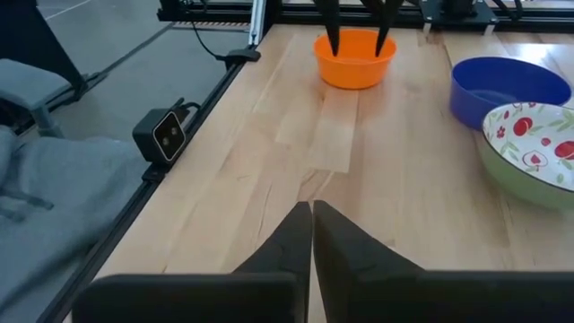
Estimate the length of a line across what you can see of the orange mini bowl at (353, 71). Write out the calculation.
True span ≈ 9.8 cm
Opposite edges: (317, 59), (390, 59)
Span in the image = 390 - 317 = 73 px
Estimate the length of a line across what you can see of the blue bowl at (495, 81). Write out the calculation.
True span ≈ 11.8 cm
Opposite edges: (450, 101), (550, 71)
Span in the image = sqrt((550 - 450)^2 + (101 - 71)^2) = 104 px
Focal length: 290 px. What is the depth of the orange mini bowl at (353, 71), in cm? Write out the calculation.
Depth = focal length * true span / span in the image = 290 * 9.8 / 73 = 38.9 cm
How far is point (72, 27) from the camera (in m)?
2.965
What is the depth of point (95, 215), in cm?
52.0
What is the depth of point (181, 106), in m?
0.352
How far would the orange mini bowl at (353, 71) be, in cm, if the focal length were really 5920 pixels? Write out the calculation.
Depth = focal length * true span / span in the image = 5920 * 9.8 / 73 = 794.7 cm
